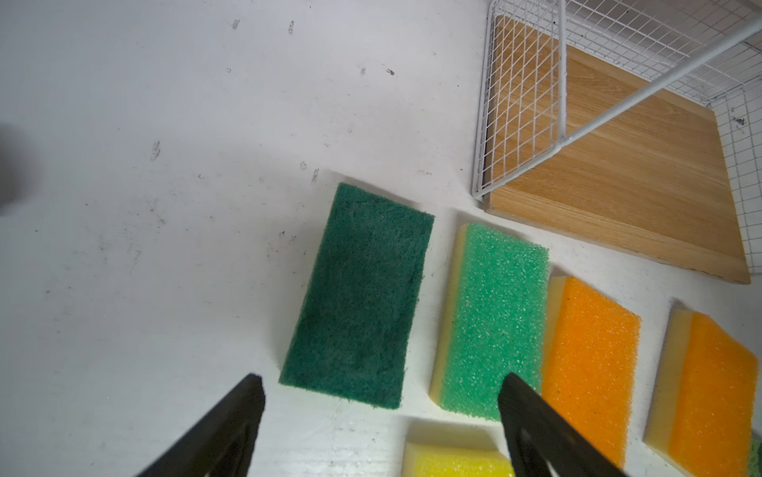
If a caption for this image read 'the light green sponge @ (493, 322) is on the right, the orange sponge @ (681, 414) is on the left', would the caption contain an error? yes
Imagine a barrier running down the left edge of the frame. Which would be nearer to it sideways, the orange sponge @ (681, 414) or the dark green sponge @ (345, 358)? the dark green sponge
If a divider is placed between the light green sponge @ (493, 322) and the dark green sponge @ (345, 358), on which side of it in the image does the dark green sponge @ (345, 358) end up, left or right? left
